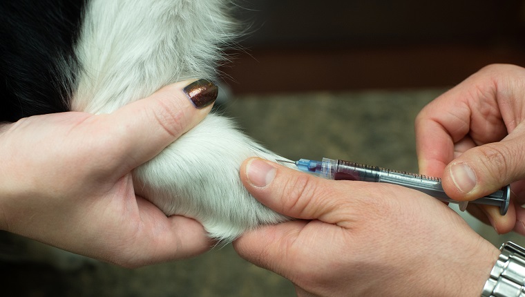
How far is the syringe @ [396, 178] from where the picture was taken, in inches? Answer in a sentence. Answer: The syringe @ [396, 178] sits 13.2 inches from the camera.
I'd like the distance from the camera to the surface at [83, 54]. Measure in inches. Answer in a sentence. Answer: The distance from the camera to the surface at [83, 54] is 12.2 inches.
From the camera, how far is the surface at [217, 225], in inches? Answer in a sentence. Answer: From where the picture was taken, the surface at [217, 225] is about 12.8 inches away.
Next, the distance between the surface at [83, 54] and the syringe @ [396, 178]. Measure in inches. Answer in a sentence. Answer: As the crow flies, the surface at [83, 54] to the syringe @ [396, 178] is 6.1 inches.
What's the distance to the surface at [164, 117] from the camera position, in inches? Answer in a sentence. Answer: The estimated depth of the surface at [164, 117] from the camera is 11.9 inches.
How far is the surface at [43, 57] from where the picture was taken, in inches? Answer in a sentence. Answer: Seen from the camera, the surface at [43, 57] lies at a depth of 11.9 inches.
